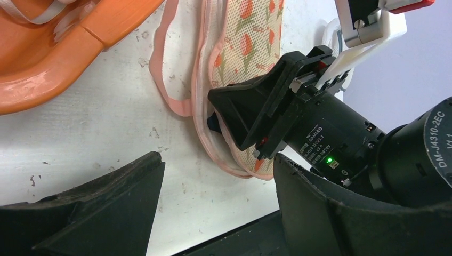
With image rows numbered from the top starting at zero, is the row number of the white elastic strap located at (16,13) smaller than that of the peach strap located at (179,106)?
yes

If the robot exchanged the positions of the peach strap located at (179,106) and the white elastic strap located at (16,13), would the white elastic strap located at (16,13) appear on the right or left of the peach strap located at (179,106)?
right

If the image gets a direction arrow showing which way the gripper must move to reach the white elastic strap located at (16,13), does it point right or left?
left

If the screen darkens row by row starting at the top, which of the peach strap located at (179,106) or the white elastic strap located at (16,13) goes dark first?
the white elastic strap

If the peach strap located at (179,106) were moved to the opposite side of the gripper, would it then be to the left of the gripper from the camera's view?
no

